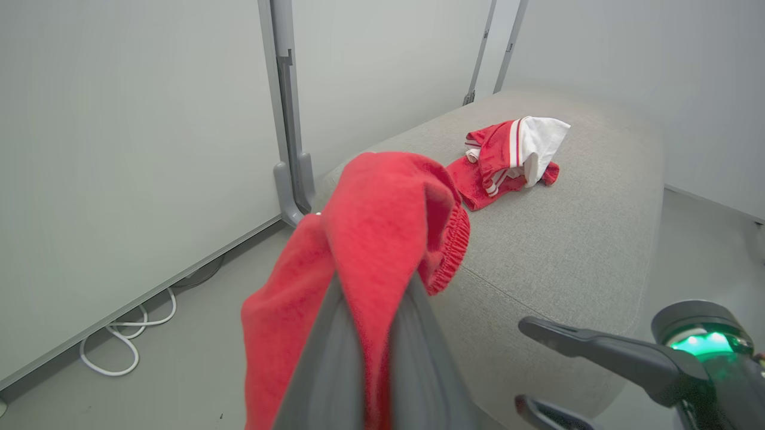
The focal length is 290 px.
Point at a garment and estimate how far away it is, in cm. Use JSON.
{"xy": [511, 148], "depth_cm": 42.9}
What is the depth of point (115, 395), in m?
0.52
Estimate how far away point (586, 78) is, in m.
1.11
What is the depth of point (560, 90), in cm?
108.6
